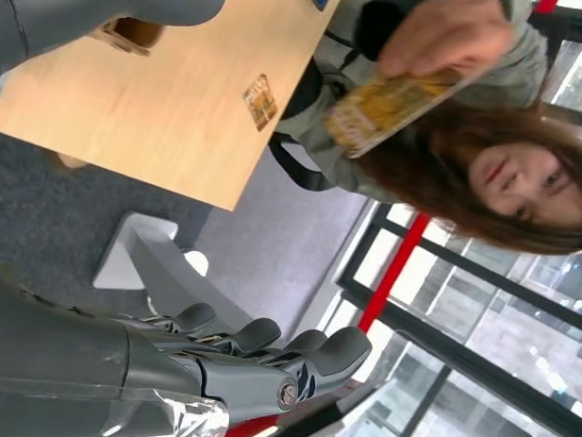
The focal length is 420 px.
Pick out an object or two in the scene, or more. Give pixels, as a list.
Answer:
- yellow ID card (386,107)

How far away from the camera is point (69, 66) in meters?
0.435

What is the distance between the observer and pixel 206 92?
2.011 ft

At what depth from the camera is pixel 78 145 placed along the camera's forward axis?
0.488 meters

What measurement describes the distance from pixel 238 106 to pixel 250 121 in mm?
47

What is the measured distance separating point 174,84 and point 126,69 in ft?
0.260

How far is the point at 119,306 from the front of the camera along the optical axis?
2064 millimetres

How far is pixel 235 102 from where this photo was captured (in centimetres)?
67.3

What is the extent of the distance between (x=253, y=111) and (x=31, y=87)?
371 millimetres

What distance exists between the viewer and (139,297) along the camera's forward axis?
2.154 metres

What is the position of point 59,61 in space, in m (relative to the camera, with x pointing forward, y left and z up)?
(0.424, 0.245, 0.166)

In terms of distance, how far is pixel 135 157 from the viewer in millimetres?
564

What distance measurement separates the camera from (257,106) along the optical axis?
72.1cm

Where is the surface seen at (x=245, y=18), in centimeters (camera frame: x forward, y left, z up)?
(60.2, 6.6, 28.9)

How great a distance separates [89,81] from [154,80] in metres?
0.090
